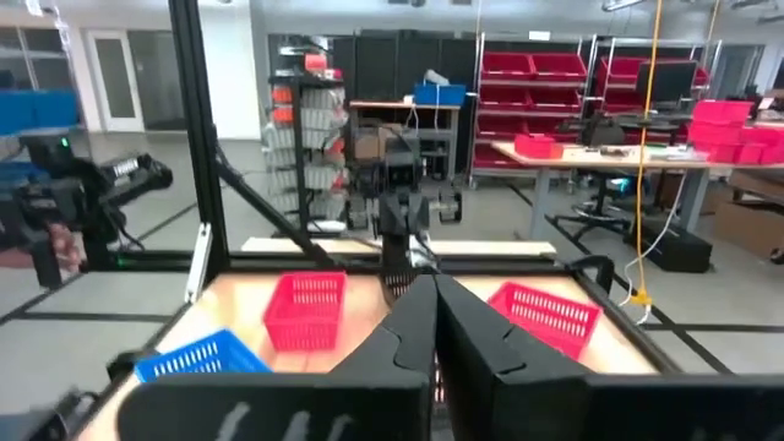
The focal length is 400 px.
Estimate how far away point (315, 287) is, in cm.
66.0
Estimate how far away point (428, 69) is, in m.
4.22
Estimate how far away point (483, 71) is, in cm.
416.9
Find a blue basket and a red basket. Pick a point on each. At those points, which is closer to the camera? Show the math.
Blue basket: pixel (434, 96), depth ≈ 398.6 cm
Red basket: pixel (306, 306), depth ≈ 64.8 cm
Compare the depths: 64.8 < 398.6
Answer: red basket
